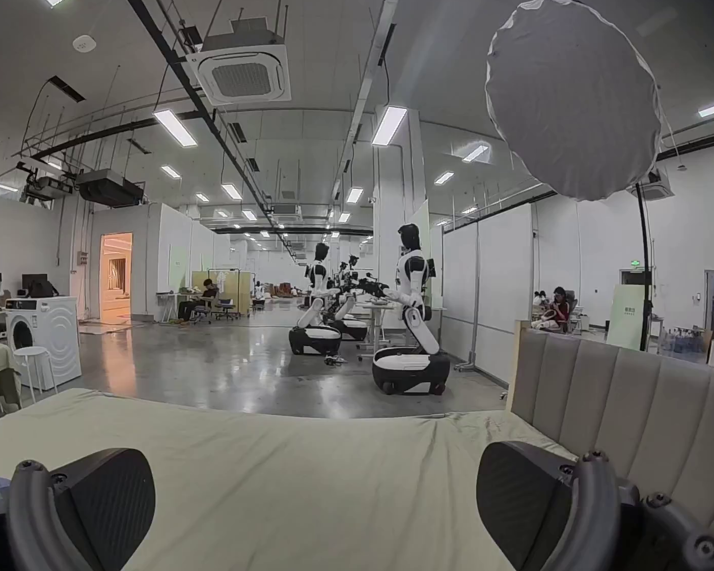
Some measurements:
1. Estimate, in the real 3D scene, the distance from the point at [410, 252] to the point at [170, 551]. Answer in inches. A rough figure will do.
~106 in
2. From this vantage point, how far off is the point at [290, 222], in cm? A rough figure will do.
~865 cm
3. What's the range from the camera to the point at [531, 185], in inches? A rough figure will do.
~326 in
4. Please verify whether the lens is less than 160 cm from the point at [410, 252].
no
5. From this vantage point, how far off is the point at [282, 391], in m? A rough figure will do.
~2.52 m
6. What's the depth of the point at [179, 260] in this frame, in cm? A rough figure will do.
~708 cm
